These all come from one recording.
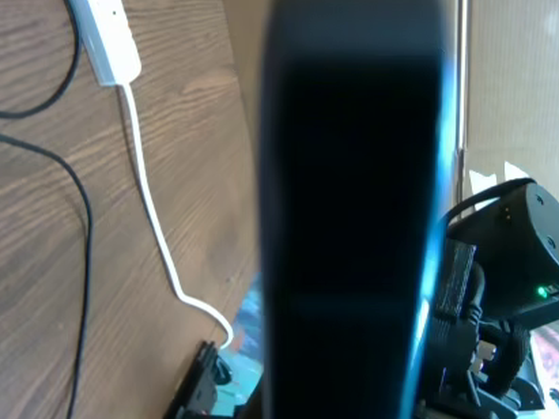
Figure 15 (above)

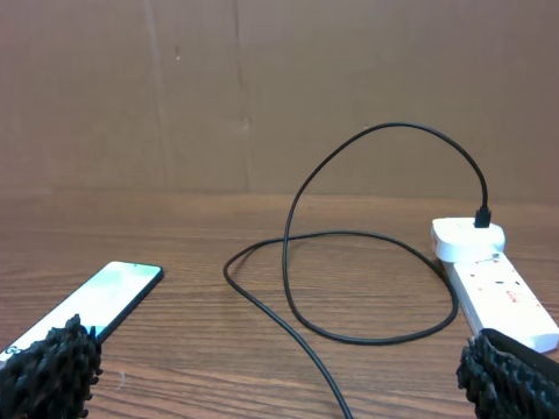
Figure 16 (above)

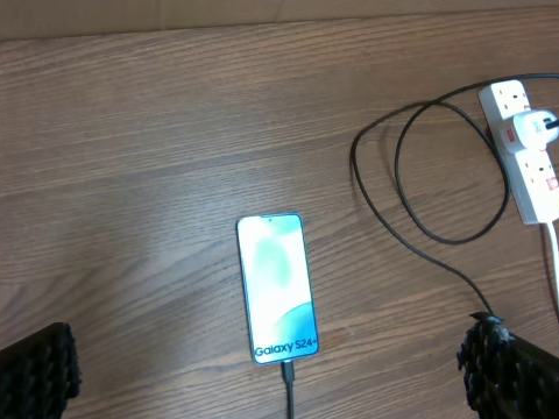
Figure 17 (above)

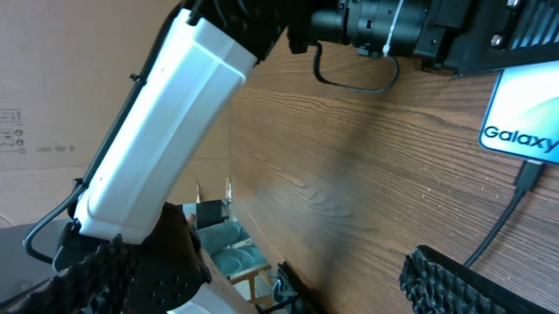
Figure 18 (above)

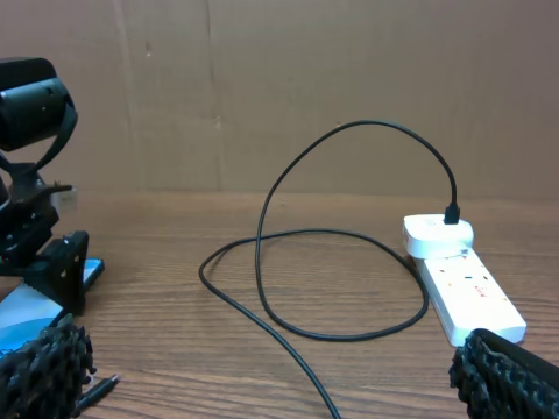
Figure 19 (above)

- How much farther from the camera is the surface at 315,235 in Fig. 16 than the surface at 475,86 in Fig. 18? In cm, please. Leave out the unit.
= 26
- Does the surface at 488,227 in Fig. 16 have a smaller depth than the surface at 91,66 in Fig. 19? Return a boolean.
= True
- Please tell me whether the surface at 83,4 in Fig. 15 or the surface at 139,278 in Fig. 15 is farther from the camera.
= surface at 139,278 in Fig. 15
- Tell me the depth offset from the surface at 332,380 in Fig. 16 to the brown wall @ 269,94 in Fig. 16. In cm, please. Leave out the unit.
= 31
